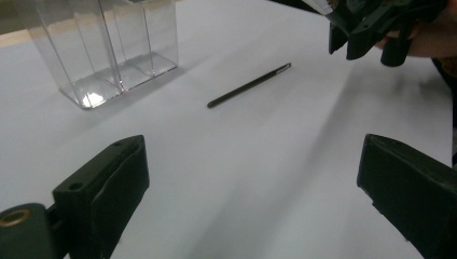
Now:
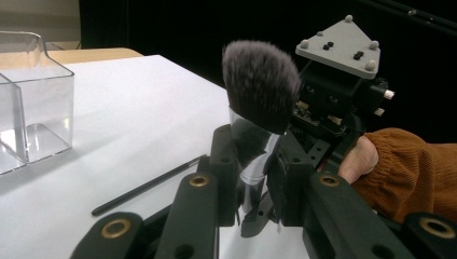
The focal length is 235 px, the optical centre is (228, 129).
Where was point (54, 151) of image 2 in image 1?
[167, 69]
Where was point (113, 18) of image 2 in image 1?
out of view
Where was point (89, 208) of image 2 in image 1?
[204, 103]
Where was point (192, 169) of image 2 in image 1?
[280, 75]
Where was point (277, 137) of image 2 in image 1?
moved
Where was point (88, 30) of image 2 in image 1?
out of view
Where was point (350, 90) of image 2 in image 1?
out of view
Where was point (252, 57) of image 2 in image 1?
moved
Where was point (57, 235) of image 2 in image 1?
[188, 119]
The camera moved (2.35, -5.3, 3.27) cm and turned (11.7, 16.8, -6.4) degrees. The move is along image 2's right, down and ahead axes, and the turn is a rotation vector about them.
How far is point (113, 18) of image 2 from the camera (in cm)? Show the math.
Same point in image 1: out of view, so can't triangulate
Depth by eye ≈ 124.2 cm
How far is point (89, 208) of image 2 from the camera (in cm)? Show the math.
Same point in image 1: (204, 103)
Lens distortion: small
Corrected for the turn = (204, 103) rotated by (-11.7, -16.8, 6.4) degrees = (131, 144)
Shift in y = 144 - 208 = -64 px
Pixels from centre = 144 - 129 = 15 px
Depth = (focal length · move down - pixels from centre · move ahead) / shift = (235 · (-5.3) - 15 · 3.27) / (-64) = (-1245.5 - 49.05) / (-64) = -1294.55 / (-64) = 20.2 cm
